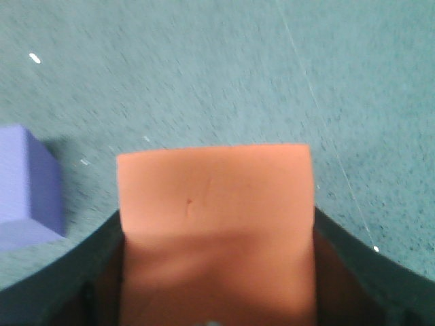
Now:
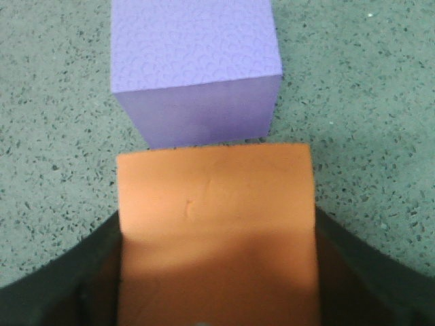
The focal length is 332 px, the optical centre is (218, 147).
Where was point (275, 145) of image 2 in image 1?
moved
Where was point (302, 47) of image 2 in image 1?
[94, 166]
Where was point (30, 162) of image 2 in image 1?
out of view
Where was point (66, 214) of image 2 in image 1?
out of view
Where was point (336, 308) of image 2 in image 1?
on the gripper
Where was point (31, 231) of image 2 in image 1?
out of view
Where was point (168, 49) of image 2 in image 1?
out of view
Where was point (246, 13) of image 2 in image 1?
[7, 175]
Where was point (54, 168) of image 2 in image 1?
out of view
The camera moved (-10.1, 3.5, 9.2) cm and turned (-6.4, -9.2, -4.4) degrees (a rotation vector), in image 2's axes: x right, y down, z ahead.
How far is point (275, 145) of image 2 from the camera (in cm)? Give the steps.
Same point in image 1: it moved, so can't triangulate
Estimated depth ≈ 9.7 cm
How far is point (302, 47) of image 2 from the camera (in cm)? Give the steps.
Same point in image 1: (94, 166)
Lens distortion: small
With the camera's turn undone = (94, 166) rotated by (6.4, 9.2, 4.4) degrees = (152, 122)
Shift in x = 152 - 302 = -150 px
Pixels from centre = 152 - 218 = -66 px
Depth = (focal length * move right - pixels from centre * move ahead) / shift = (332 * (-10.1) - (-66) * 9.2) / (-150) = (-3353.2 - (-607.2)) / (-150) = -2746 / (-150) = 18.3 cm
